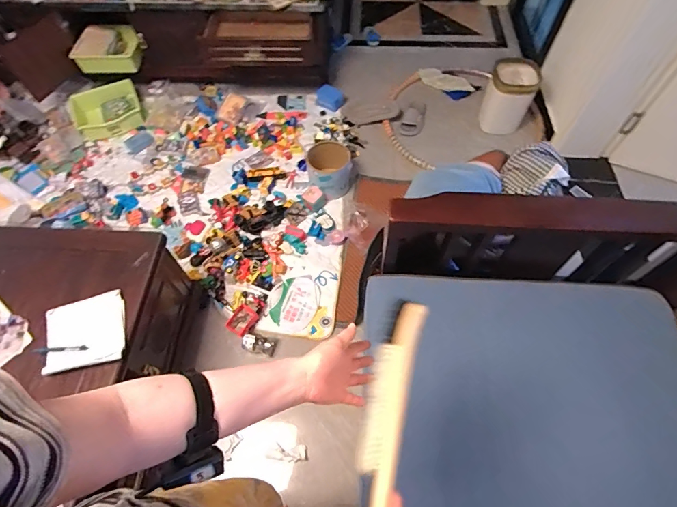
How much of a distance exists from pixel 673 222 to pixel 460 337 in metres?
0.644

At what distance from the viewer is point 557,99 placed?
201.9 centimetres

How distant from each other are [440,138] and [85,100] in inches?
79.34

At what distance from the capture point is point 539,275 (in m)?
1.250

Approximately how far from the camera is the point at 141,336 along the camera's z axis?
1.258 meters

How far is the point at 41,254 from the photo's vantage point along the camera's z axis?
121.1cm

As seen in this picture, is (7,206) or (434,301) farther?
(7,206)

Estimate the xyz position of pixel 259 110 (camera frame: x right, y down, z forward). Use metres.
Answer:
(-0.459, -0.826, 2.289)

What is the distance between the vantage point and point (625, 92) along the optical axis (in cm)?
180.7

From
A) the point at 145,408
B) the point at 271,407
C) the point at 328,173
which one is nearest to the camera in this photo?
the point at 145,408

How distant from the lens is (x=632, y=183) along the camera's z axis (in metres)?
1.926

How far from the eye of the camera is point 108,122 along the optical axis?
208.1cm

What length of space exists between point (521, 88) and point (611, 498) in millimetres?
1759

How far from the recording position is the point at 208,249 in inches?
68.08

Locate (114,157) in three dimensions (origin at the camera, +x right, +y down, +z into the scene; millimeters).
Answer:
(-1173, -505, 2066)

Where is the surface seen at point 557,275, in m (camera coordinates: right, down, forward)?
(0.689, 0.068, 1.266)

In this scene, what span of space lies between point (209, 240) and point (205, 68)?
1.062 metres

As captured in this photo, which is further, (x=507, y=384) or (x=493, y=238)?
(x=507, y=384)

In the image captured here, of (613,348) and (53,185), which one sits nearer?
(613,348)

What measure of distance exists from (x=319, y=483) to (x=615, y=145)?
203.4 centimetres

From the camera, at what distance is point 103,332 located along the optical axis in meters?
1.044

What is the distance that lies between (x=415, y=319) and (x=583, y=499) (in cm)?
94.4

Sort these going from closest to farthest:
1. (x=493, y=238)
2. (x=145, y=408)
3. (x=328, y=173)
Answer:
(x=145, y=408) < (x=493, y=238) < (x=328, y=173)
